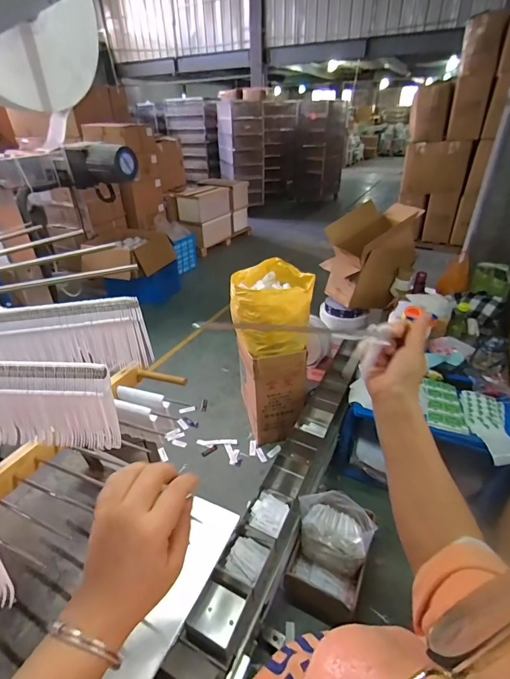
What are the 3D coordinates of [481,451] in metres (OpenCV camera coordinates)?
(0.839, 0.415, 1.309)

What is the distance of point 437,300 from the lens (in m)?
1.953

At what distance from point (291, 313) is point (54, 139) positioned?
943 millimetres

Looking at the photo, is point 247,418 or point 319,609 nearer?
point 319,609

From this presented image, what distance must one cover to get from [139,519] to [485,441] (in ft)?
4.682

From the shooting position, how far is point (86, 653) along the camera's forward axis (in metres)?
0.251

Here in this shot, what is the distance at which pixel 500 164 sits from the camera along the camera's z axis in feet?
6.803

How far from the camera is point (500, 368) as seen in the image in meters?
1.662

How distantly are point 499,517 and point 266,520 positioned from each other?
0.958 metres

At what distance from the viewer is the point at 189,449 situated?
1.827 metres

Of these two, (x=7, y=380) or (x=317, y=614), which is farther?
(x=317, y=614)

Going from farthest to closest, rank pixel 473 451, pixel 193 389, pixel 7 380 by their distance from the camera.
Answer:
1. pixel 193 389
2. pixel 473 451
3. pixel 7 380

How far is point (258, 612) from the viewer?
1013 millimetres

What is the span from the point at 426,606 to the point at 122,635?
293mm

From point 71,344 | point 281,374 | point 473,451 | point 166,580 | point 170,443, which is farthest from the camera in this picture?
point 170,443

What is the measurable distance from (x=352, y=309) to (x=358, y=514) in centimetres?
141.3

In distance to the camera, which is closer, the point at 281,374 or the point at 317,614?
the point at 317,614

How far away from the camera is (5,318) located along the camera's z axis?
32.3 cm

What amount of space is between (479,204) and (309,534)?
2274 millimetres

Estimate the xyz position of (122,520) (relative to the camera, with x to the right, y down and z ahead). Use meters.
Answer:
(-0.106, 0.144, 0.281)

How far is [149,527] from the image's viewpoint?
27.9cm

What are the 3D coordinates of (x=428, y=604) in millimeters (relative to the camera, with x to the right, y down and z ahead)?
(175, 268, 357)

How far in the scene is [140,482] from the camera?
30.2 centimetres
